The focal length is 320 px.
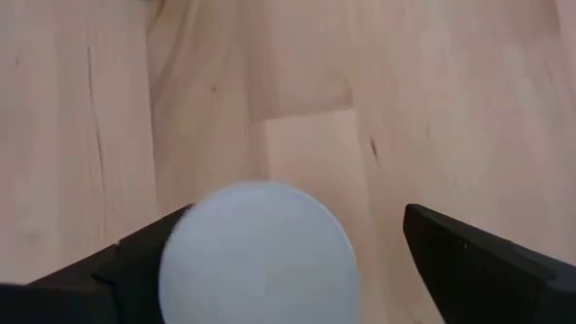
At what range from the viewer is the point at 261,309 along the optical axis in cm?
6.4

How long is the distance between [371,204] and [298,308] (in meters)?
0.081

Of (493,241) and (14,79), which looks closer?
(493,241)

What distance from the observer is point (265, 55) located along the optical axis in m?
0.147

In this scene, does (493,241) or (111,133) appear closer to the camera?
(493,241)

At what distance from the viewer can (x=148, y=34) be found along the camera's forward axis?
0.150m

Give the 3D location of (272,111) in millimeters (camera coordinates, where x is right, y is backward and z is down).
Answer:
(-7, -143, -23)

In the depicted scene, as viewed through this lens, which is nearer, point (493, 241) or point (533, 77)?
point (493, 241)

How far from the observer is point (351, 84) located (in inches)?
5.68

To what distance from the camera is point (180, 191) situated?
0.140 metres

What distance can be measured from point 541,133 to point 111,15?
207 mm

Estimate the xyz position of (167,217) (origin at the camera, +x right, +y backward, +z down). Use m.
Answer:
(-0.036, -0.093, 0.017)

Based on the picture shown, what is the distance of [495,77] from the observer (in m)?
0.142

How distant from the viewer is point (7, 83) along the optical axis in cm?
15.0

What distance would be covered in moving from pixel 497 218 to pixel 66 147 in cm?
19.5

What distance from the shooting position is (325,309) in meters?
0.065

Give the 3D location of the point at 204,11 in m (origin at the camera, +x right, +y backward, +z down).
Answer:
(-0.040, -0.151, -0.073)

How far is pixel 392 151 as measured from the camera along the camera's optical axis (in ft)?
0.459

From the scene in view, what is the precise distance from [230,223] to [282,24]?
0.371 feet

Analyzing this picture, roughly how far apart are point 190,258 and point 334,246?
0.031 meters

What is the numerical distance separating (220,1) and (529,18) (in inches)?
5.62
